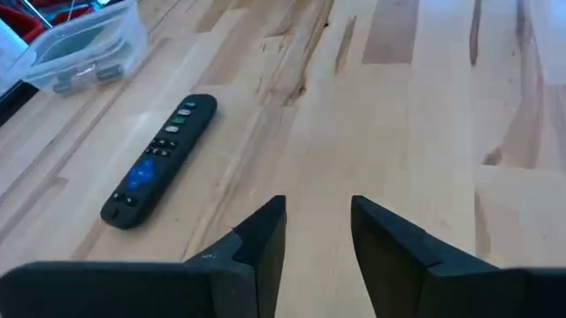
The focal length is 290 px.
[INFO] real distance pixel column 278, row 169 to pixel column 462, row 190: 12.6 cm.
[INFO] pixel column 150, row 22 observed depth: 48.6 cm.
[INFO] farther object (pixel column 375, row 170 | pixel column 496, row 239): Pixel column 375, row 170.
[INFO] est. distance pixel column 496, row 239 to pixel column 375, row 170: 7.8 cm.
